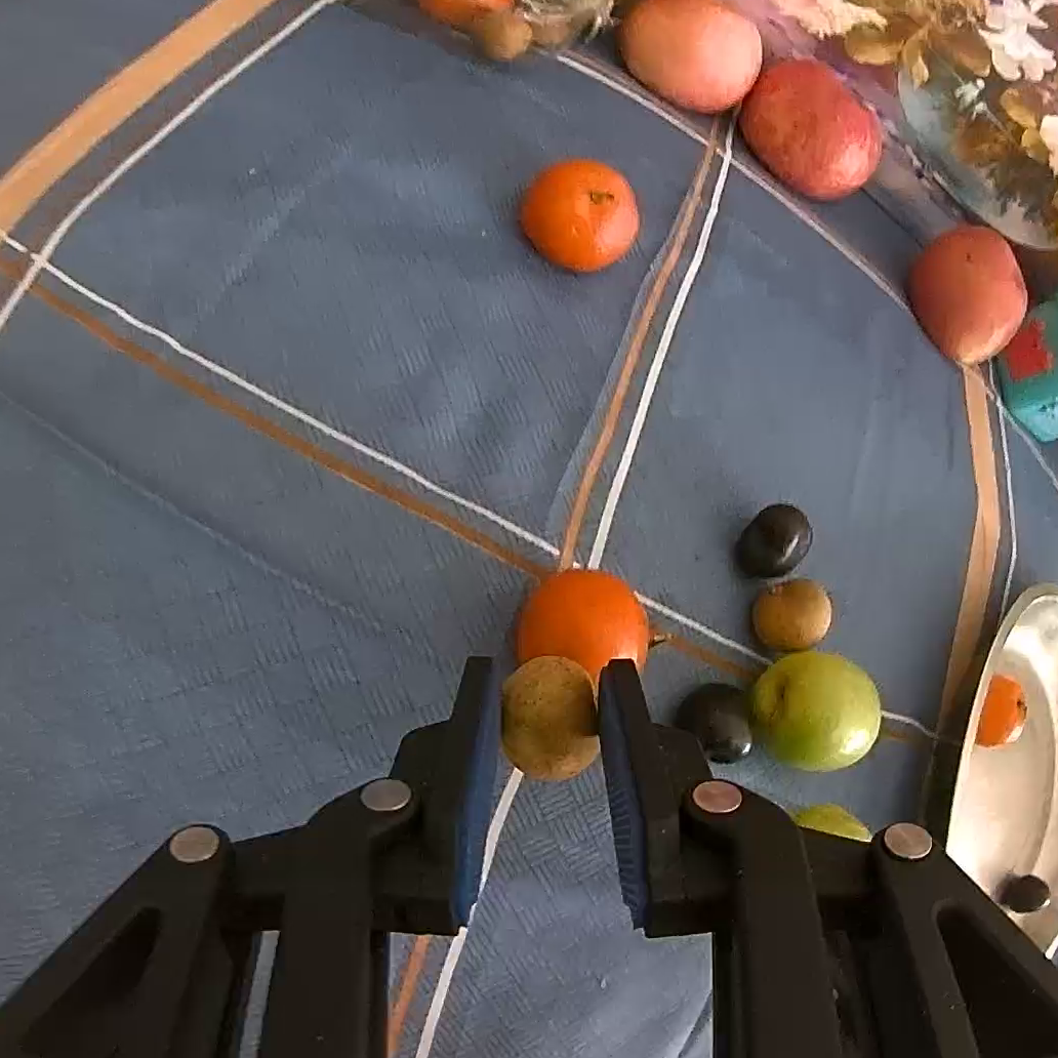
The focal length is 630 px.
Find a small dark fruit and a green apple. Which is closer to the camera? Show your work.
Small dark fruit: pixel (773, 544), depth ≈ 19.3 cm
Green apple: pixel (813, 701), depth ≈ 16.8 cm
Comparison: 16.8 < 19.3
Closer to the camera: green apple
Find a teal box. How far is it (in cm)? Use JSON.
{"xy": [1057, 382], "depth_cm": 29.2}
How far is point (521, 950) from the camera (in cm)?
14.5
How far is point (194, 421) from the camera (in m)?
0.147
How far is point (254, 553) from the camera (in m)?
0.146
